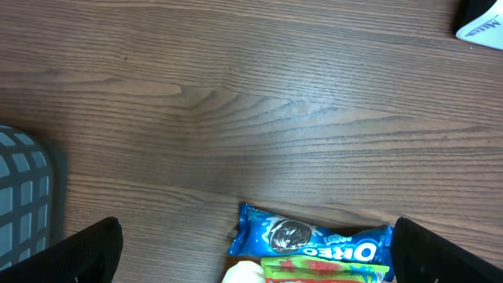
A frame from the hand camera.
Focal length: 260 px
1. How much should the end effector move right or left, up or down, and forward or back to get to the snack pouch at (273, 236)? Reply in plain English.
2.3 cm right, 14.3 cm down and 13.4 cm forward in the gripper frame.
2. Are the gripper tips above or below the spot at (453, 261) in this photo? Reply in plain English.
The gripper tips appear above the spot at (453, 261) in the photo.
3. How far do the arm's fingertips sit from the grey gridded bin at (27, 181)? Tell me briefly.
Around 25.0 cm to the grey gridded bin.
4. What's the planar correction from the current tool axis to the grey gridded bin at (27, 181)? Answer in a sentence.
In the gripper frame, pointing the fingers straight at the grey gridded bin at (27, 181) calls for a shift of 20.9 cm left and 6.3 cm down.
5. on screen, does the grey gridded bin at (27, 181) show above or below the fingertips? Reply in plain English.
The grey gridded bin at (27, 181) appears above the fingertips in the 2D image.
